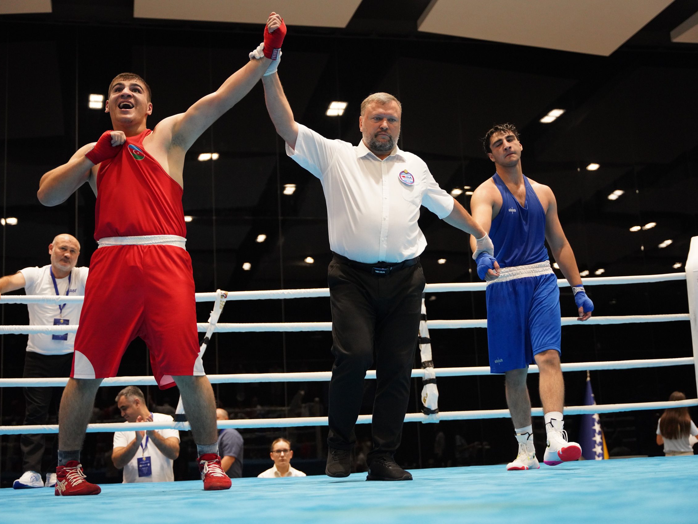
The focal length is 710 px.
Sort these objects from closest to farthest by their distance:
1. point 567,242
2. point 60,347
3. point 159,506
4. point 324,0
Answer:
point 159,506, point 567,242, point 60,347, point 324,0

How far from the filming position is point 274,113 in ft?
9.07

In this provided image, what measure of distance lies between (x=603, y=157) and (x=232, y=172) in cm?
457

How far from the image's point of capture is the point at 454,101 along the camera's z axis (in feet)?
28.2

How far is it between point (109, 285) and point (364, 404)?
4301 mm

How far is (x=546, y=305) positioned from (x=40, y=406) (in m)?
2.90

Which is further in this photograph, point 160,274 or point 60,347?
point 60,347

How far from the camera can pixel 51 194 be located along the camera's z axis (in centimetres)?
261

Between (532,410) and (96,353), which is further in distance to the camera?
(532,410)

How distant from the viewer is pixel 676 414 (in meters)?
6.50

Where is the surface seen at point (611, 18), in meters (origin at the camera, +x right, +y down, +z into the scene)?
(2.90, -2.69, 7.88)

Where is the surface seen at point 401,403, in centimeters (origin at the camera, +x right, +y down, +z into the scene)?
(21, 56, 279)

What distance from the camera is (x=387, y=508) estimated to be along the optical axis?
167 centimetres

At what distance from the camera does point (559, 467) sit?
11.0 feet

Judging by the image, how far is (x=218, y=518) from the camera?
156cm

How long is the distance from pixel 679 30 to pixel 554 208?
6377 millimetres

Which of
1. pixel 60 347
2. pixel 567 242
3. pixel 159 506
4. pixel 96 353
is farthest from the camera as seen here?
pixel 60 347

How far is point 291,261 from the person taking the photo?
25.9 ft

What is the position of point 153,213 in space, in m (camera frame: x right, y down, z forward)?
(-0.71, -0.17, 2.55)

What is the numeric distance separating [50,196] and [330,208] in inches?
42.4

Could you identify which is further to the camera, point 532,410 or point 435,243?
point 435,243

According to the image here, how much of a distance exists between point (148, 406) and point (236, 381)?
3903 millimetres

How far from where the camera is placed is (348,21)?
25.9 feet
